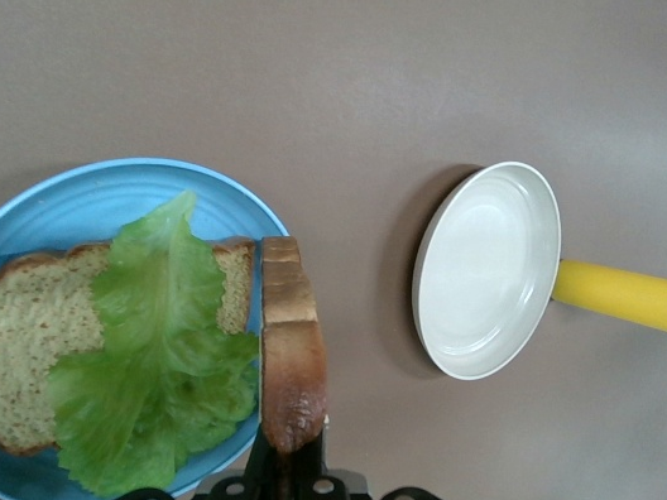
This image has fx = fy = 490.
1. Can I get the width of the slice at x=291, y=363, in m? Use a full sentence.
The span of the slice at x=291, y=363 from edge to edge is 0.02 meters.
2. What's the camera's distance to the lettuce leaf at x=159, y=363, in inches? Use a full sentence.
From the viewpoint of this photo, the lettuce leaf at x=159, y=363 is 10 inches away.
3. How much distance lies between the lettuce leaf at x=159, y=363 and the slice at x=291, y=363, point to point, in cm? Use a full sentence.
The 3D distance between the lettuce leaf at x=159, y=363 and the slice at x=291, y=363 comes to 15 centimeters.
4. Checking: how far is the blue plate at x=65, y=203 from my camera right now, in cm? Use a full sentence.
The blue plate at x=65, y=203 sits 24 centimeters from the camera.
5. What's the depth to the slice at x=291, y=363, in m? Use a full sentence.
In camera coordinates, the slice at x=291, y=363 has a depth of 0.14 meters.
